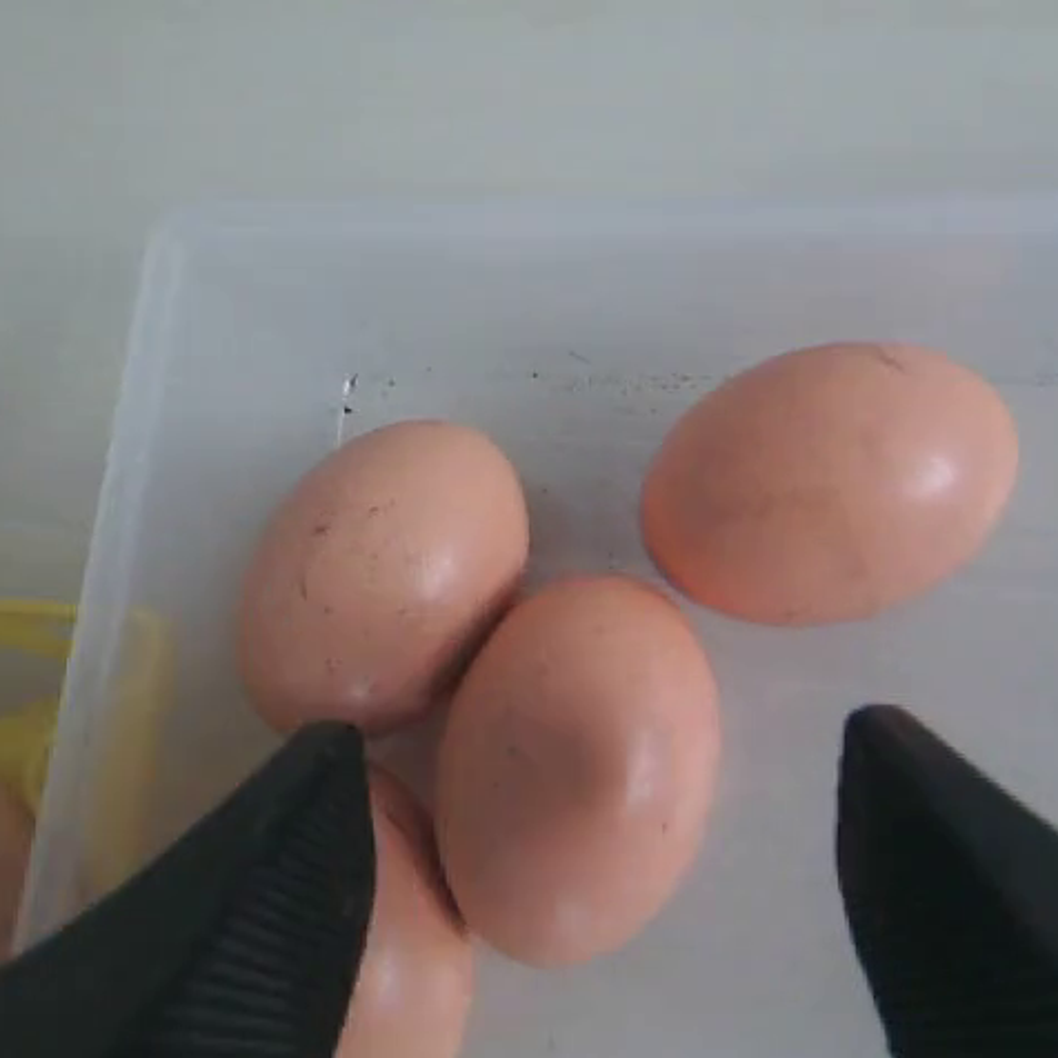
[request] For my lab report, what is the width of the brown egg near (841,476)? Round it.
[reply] 6 centimeters
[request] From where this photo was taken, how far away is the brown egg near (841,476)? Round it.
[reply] 15 centimeters
